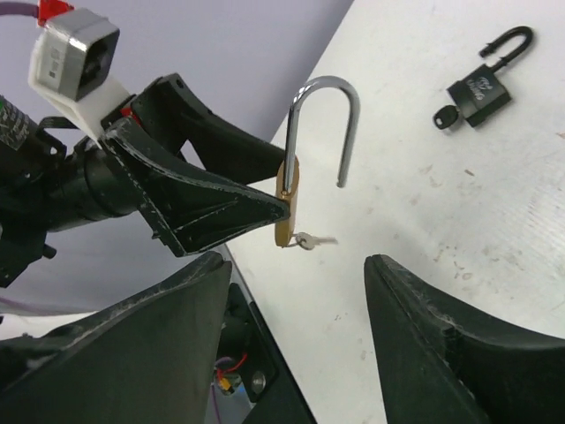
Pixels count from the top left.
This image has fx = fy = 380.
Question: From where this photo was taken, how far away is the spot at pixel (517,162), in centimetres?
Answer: Approx. 36.9 centimetres.

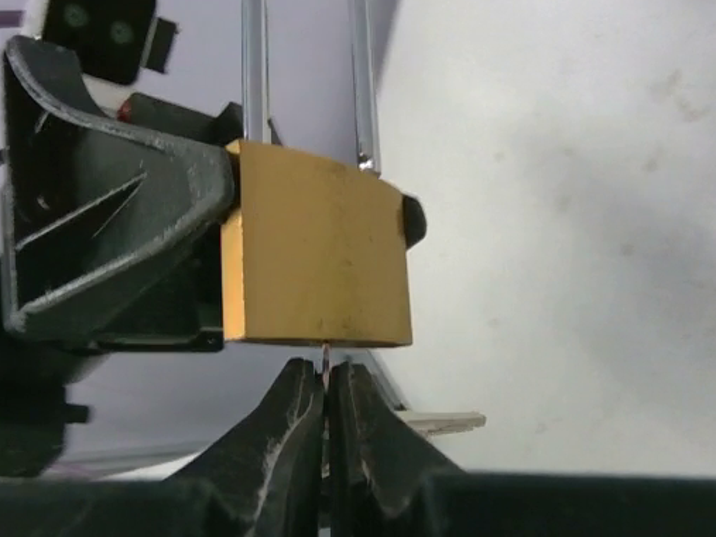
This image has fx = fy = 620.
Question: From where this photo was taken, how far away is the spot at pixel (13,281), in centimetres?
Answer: Approx. 16.7 centimetres.

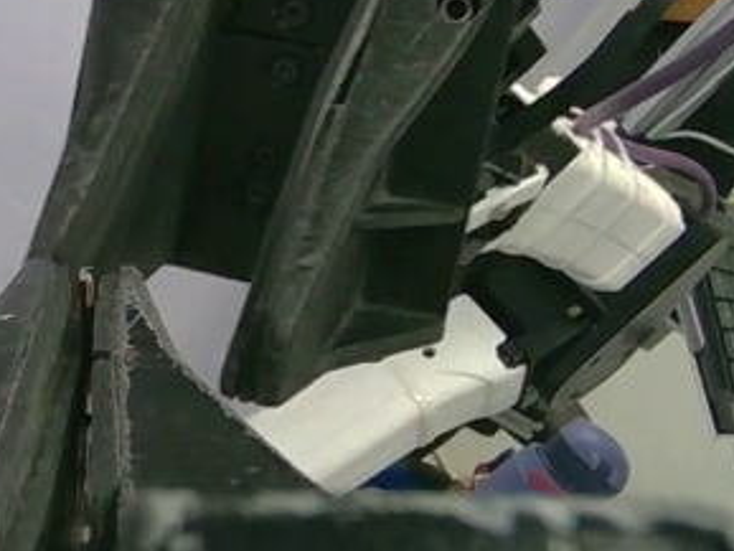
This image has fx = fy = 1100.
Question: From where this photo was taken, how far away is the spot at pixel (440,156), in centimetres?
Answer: Approx. 21.1 centimetres.

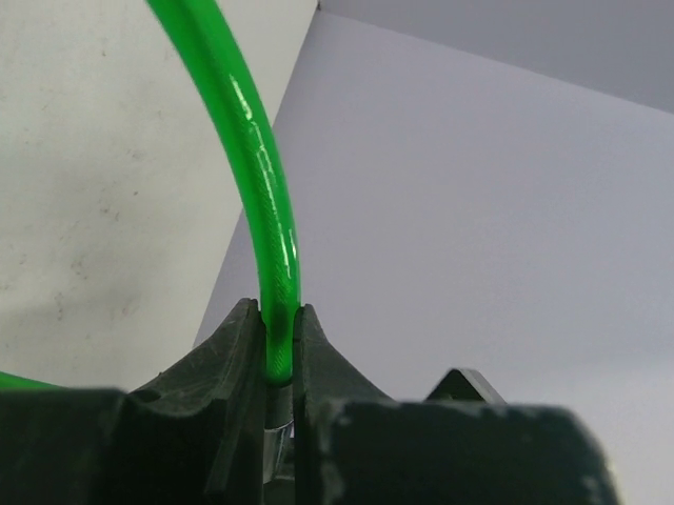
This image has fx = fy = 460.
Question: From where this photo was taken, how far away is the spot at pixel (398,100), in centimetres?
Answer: Approx. 76.2 centimetres.

